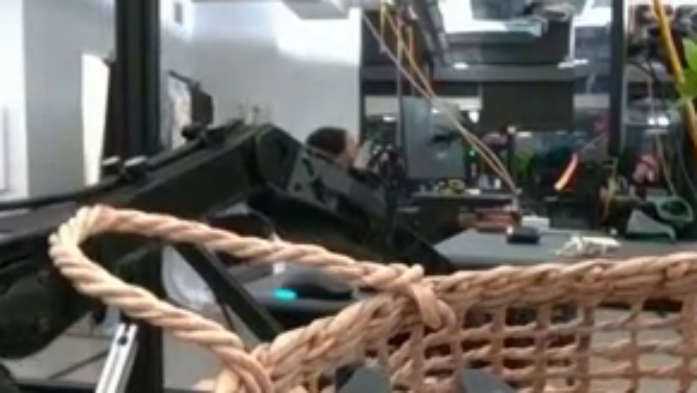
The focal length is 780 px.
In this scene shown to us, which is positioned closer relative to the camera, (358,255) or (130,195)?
(130,195)

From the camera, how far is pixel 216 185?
468 millimetres

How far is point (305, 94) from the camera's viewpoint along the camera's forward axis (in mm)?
5399

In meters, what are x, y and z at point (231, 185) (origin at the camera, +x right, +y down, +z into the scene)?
(-0.071, -0.006, 0.476)

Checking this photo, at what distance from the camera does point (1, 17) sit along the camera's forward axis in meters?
5.606

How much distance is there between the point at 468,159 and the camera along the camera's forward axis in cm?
460.2

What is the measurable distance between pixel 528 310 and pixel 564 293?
2.4 cm

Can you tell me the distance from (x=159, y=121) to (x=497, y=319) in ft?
1.587

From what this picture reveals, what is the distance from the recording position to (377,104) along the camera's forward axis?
5.272m

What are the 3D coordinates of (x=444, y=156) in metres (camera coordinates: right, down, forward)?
(0.568, -0.224, 4.641)

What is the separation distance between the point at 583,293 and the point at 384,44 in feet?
16.746

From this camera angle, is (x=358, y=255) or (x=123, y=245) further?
(x=358, y=255)

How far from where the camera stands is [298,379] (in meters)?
0.298

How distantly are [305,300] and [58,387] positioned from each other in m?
0.434

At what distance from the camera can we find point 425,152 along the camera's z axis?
4661 mm

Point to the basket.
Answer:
[676,379]

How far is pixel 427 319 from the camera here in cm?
34.7
